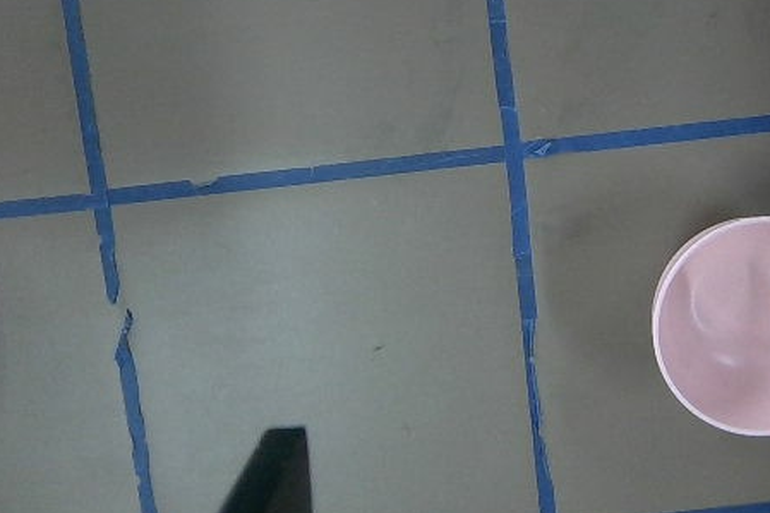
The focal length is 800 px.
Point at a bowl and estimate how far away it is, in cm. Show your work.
Position in the image: (763, 314)
Edges: (763, 217), (763, 434)
Span in the image = 434 - 217 = 217 px
Actual span ≈ 11.6 cm
Depth = focal length · actual span / span in the image = 800 · 11.6 / 217 = 42.8 cm
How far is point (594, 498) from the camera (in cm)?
48.2
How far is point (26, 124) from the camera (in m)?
0.45
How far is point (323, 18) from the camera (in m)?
0.45
